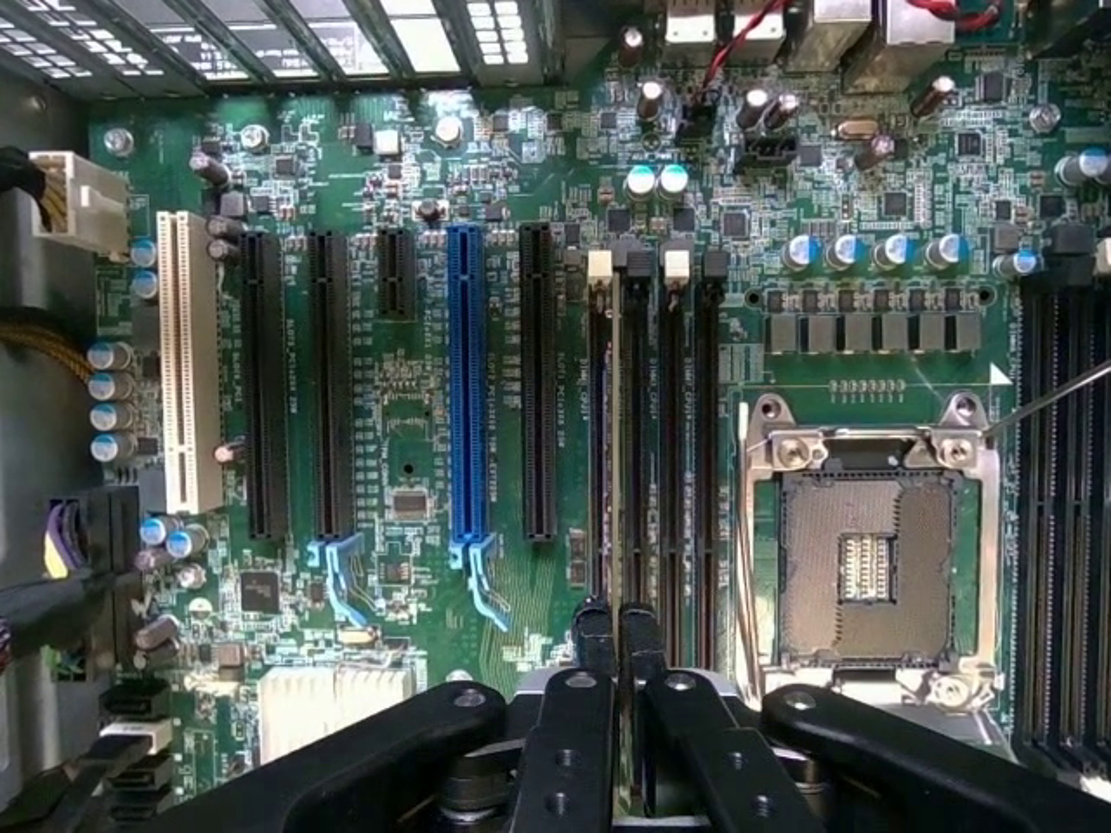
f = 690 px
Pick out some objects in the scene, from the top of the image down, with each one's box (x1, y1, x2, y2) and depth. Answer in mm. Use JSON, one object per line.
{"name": "green motherboard", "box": [90, 26, 1109, 797], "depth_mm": 199}
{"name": "white cable connector", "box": [30, 151, 130, 259], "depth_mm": 190}
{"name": "white cable connector", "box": [101, 718, 174, 755], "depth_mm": 207}

